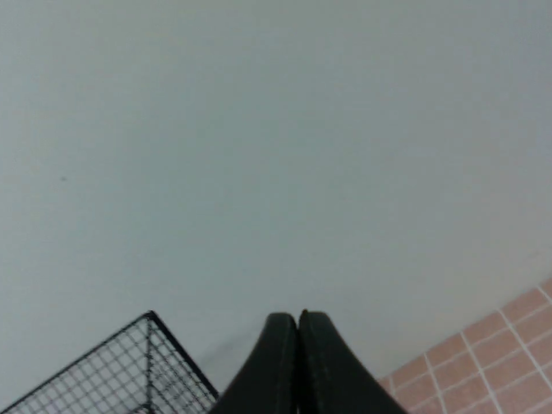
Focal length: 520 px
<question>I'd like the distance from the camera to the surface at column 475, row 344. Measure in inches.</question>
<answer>22</answer>
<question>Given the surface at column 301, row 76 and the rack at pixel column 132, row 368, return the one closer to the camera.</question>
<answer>surface at column 301, row 76</answer>
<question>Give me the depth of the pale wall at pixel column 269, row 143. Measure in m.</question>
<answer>0.54</answer>
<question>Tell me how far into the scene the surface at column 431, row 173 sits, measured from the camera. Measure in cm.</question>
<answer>54</answer>
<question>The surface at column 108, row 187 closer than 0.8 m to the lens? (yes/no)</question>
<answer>yes</answer>
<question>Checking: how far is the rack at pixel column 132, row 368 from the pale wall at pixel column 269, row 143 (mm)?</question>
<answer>313</answer>
